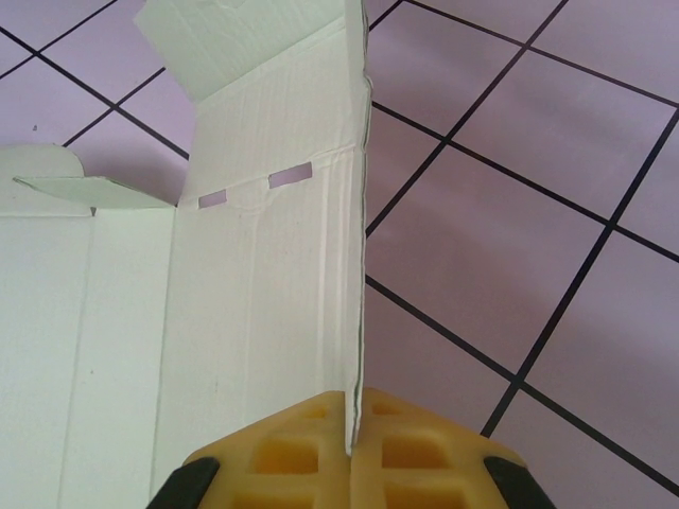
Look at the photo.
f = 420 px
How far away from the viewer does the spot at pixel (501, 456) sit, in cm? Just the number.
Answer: 6.3
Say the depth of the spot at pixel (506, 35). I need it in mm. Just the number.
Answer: 286
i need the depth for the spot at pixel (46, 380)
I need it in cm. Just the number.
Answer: 20.8
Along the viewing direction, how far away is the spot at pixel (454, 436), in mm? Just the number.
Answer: 69
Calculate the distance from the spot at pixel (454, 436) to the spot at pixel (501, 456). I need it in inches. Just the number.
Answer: 0.3
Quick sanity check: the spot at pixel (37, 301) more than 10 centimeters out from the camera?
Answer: yep
